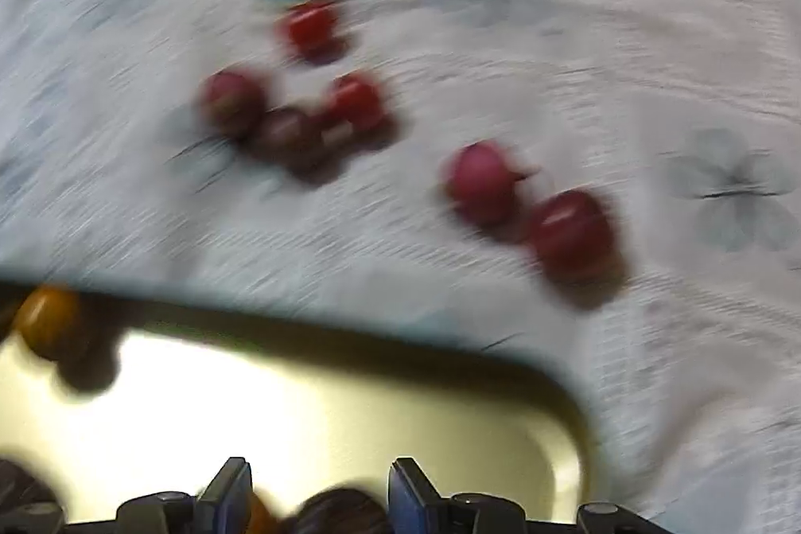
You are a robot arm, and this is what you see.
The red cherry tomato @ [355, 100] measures 0.03 metres across.
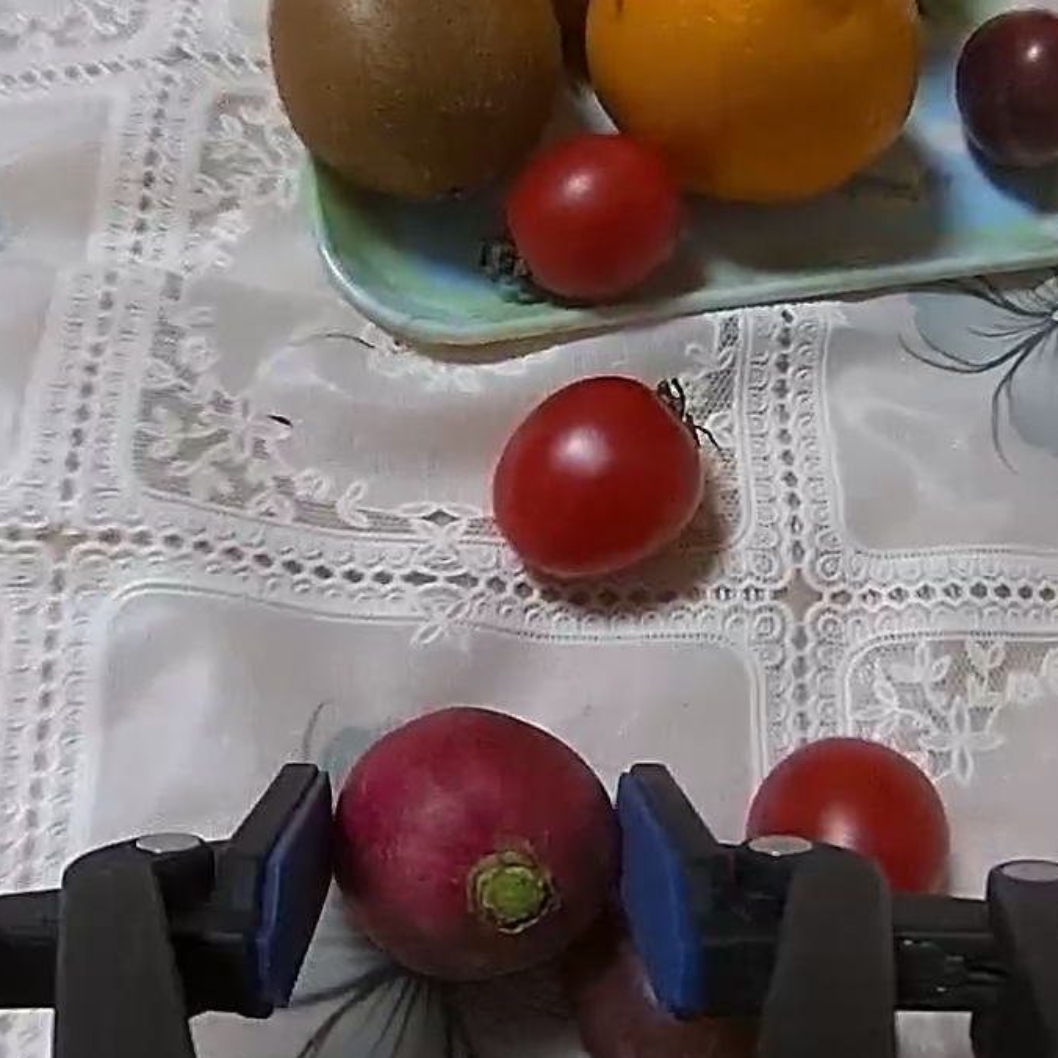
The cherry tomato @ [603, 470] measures 0.04 metres across.
